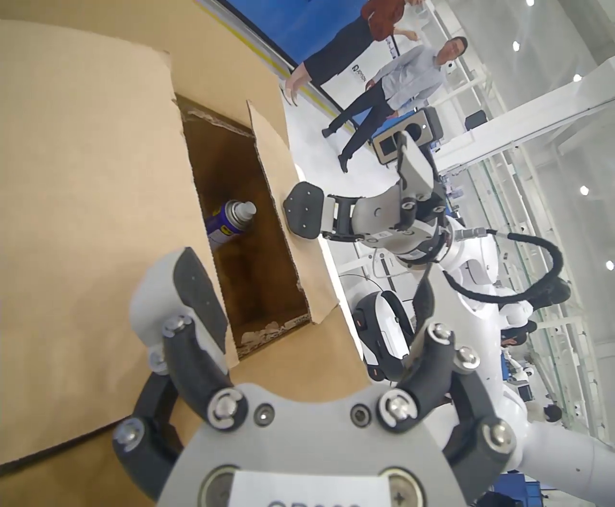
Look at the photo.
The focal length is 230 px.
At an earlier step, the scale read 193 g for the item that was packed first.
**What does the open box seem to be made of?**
The box seems to be made of brown cardboard.

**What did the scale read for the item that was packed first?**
The scale read 193 g.

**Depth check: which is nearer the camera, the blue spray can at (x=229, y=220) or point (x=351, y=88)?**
blue spray can at (x=229, y=220)

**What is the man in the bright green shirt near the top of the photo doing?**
His shirt is light grey, not green; he's standing.

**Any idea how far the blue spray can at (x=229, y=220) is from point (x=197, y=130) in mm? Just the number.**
103

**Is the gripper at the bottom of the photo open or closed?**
The gripper is open, with its fingers spread apart.

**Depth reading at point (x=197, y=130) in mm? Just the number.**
245

